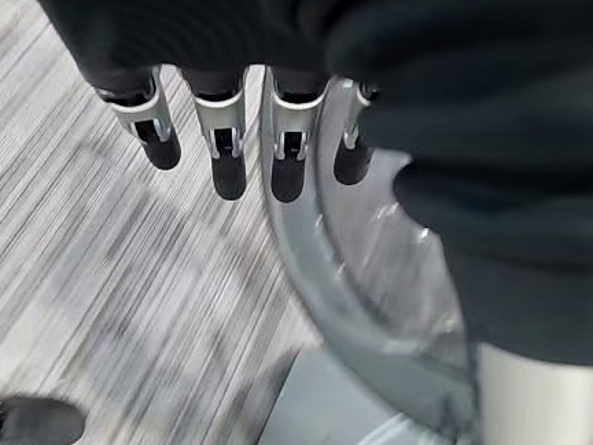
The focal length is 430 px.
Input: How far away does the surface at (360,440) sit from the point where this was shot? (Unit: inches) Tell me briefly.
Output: That's 19.1 in.
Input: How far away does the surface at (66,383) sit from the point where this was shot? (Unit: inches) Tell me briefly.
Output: That's 20.1 in.
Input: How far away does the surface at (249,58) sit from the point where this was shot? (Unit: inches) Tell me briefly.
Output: That's 3.2 in.
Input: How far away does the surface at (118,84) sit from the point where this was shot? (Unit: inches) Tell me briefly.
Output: That's 4.1 in.
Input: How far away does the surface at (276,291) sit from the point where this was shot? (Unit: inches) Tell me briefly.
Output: That's 27.9 in.
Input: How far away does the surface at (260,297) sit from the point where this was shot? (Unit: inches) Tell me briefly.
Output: That's 27.1 in.
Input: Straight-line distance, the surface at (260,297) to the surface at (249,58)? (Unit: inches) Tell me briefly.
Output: I get 24.8 in.
